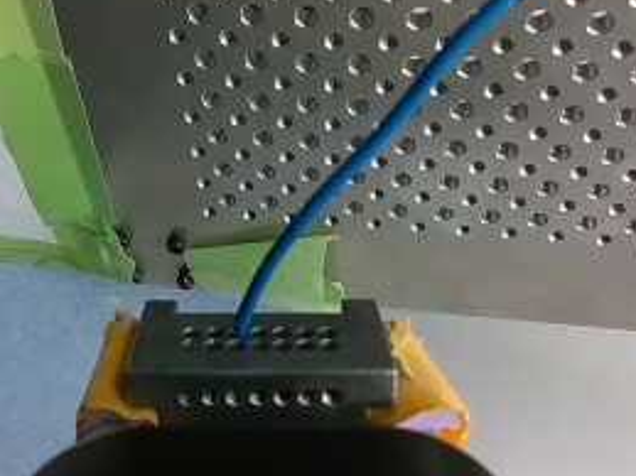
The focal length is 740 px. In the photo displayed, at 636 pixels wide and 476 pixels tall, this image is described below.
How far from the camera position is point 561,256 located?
0.37 metres

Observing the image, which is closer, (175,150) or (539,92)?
(539,92)

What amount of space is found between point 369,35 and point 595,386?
28.5cm

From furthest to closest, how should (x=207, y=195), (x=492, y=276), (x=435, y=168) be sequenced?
(x=492, y=276) > (x=207, y=195) > (x=435, y=168)

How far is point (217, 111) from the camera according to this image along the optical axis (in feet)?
1.05

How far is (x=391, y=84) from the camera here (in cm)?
30.2

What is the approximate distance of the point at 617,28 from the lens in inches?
10.77

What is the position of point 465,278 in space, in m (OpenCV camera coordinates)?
(0.076, 0.021, 0.393)

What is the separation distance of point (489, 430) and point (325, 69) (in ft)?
1.04

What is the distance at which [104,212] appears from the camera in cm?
38.2

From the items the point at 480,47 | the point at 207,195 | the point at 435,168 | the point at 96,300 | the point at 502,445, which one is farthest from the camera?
the point at 502,445

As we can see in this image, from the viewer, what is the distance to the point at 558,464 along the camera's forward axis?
1.790ft

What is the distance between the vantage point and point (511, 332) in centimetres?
43.3

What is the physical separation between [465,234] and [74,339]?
27.8 cm

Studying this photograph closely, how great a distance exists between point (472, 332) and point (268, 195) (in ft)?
0.52

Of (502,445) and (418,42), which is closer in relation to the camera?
(418,42)

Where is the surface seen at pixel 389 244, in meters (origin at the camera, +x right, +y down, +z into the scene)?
(0.036, 0.003, 0.379)

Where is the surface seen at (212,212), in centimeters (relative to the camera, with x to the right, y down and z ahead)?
(-5.4, -1.3, 37.3)

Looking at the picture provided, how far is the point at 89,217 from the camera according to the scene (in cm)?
38.8

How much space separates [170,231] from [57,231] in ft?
0.23

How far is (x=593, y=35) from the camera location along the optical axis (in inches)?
10.90

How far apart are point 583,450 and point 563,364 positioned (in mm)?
110

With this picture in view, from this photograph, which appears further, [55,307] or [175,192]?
[55,307]
